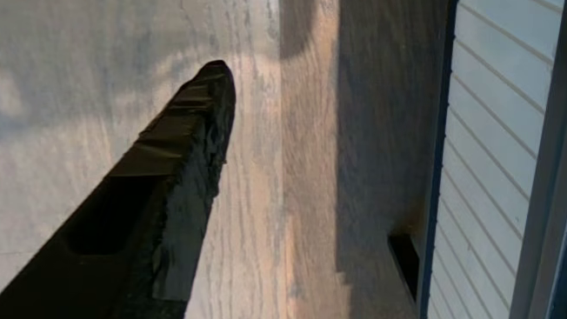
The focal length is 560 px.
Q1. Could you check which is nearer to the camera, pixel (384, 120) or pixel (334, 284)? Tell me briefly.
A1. Pixel (384, 120), I think.

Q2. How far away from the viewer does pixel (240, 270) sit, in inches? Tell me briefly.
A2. 19.9 in.

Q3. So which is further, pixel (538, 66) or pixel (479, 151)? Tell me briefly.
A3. pixel (479, 151)

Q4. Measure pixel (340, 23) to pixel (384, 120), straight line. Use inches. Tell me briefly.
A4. 3.6 in

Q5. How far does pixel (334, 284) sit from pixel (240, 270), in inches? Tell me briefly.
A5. Around 3.5 in, point to point.

